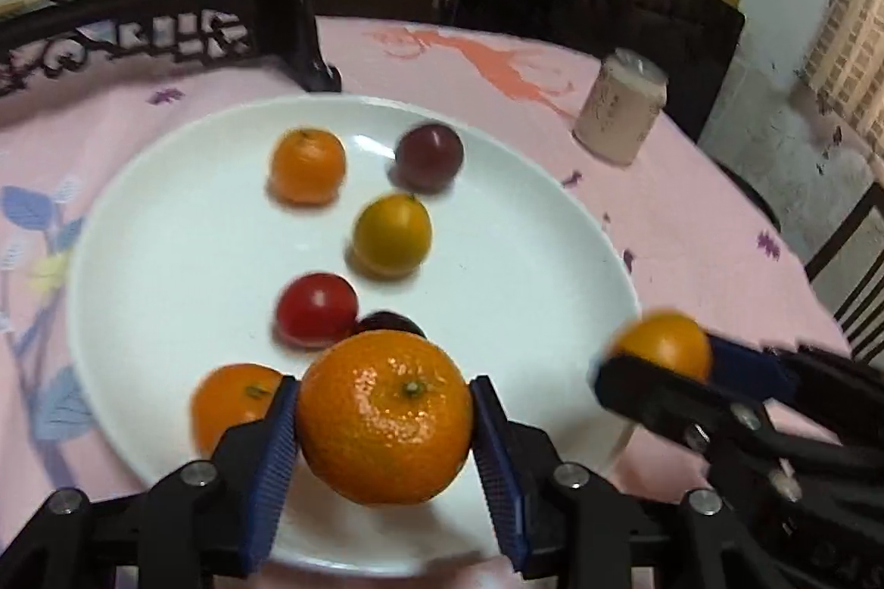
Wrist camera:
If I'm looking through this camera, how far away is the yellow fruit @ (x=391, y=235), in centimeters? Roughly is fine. 20 cm
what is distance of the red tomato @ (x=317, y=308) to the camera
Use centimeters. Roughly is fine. 17 cm
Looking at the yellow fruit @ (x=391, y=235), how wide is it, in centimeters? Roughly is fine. 4 cm
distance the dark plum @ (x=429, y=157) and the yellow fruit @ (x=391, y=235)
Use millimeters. 72 mm
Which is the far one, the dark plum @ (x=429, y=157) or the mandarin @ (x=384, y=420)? the dark plum
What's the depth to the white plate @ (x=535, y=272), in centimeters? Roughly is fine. 25 cm
